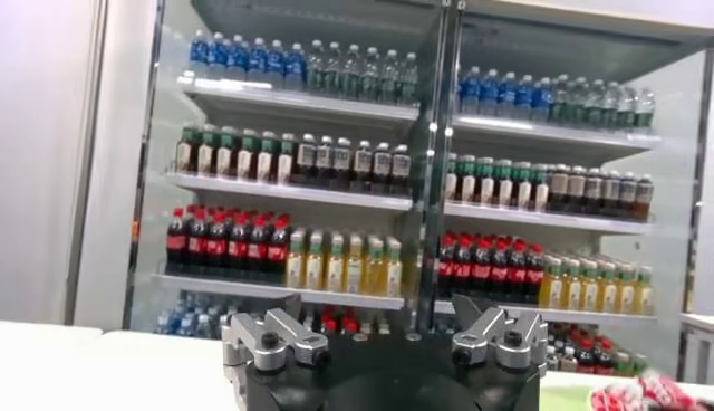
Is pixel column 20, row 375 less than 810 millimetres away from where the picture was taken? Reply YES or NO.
YES

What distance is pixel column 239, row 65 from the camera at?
139.4 centimetres

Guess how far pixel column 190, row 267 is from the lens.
133.3 centimetres

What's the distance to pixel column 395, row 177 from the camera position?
142.0 centimetres

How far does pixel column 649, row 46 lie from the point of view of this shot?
145.4 centimetres

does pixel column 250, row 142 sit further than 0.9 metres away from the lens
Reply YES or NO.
YES

